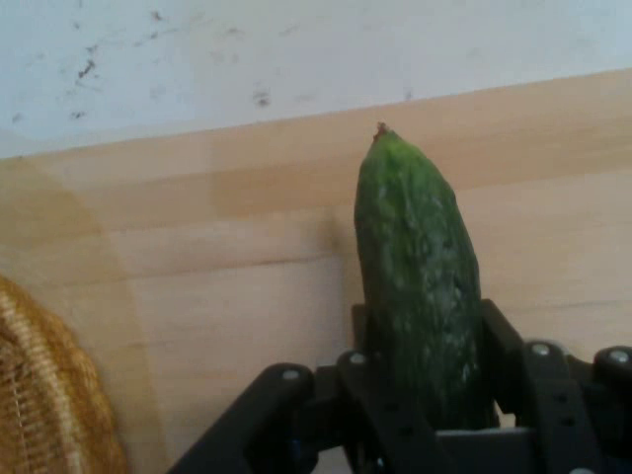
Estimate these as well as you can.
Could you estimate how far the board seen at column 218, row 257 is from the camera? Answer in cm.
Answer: It's about 28.8 centimeters away.
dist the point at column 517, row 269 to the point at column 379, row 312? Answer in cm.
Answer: Roughly 13.5 centimeters.
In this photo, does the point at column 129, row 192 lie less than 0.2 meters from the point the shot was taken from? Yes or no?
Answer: No.
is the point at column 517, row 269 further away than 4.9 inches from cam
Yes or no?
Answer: Yes.
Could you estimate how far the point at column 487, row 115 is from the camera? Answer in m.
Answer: It's about 0.286 meters away.
